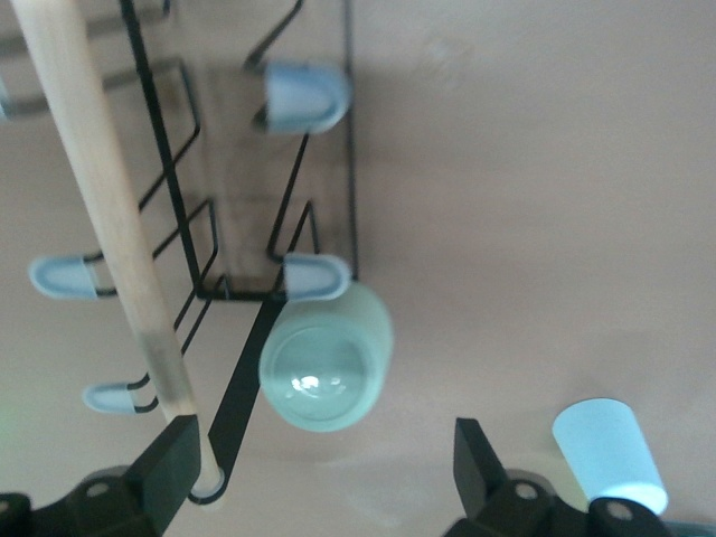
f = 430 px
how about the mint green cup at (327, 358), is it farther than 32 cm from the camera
No.
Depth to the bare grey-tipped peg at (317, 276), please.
That's 16.8 cm.
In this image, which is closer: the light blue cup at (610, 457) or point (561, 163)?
The nearer one is point (561, 163).
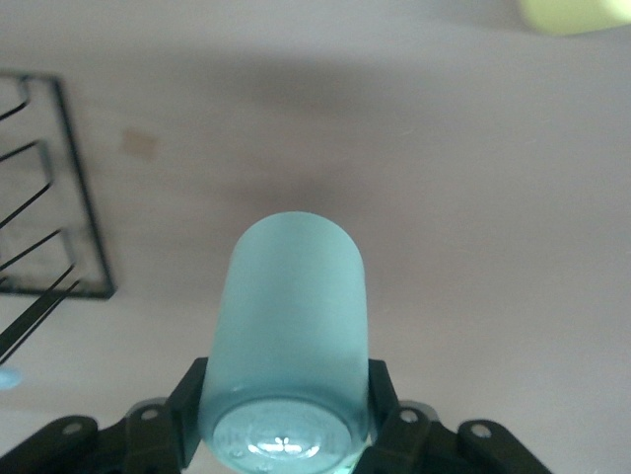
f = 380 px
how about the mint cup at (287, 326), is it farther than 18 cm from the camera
No.
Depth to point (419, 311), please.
That's 43.0 cm.
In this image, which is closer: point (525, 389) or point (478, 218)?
The nearer one is point (478, 218).
